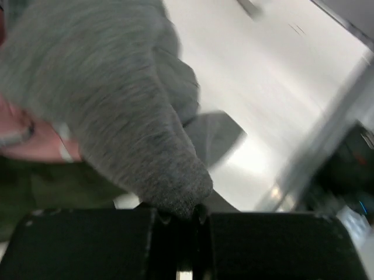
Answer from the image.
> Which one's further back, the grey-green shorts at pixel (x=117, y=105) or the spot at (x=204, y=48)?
the spot at (x=204, y=48)
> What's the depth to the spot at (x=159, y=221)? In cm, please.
around 4.0 centimetres
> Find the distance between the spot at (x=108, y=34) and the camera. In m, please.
around 0.127 metres
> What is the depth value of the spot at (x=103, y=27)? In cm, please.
around 12.7 centimetres
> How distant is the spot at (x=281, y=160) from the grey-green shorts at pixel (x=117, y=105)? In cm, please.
around 32.4 centimetres
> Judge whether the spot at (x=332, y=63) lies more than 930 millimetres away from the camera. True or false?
false
